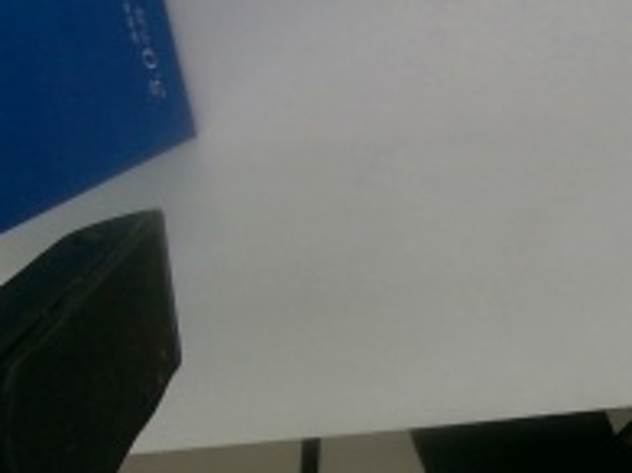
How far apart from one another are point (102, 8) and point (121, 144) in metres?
0.04

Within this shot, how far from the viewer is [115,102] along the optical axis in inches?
8.66

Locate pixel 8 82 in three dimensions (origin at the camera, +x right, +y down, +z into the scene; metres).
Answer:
(-0.070, -0.036, 0.171)

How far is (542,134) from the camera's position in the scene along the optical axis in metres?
0.26

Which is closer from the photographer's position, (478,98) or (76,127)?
(76,127)

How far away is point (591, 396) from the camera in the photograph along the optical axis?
293mm

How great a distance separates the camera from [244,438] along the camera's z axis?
32.3cm

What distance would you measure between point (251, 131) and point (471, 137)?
0.284 ft

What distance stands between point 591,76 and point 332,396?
172 mm

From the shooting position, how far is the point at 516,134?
0.26 metres

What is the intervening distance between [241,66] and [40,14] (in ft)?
0.31

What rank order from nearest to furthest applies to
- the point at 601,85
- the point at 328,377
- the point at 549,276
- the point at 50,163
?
the point at 50,163 → the point at 601,85 → the point at 549,276 → the point at 328,377

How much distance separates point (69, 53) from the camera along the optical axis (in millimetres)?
199

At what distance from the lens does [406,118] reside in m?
0.27

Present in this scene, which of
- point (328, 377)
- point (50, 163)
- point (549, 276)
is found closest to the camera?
point (50, 163)

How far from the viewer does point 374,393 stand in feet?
1.01

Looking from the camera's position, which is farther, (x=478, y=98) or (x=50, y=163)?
(x=478, y=98)

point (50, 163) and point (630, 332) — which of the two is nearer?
point (50, 163)

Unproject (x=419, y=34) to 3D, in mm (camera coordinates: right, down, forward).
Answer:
(39, -76, 259)

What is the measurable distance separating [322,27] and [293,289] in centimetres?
10.7

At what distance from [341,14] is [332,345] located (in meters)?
0.14

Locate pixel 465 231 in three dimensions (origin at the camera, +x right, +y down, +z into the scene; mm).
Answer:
(60, -2, 279)

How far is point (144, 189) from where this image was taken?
0.969 ft
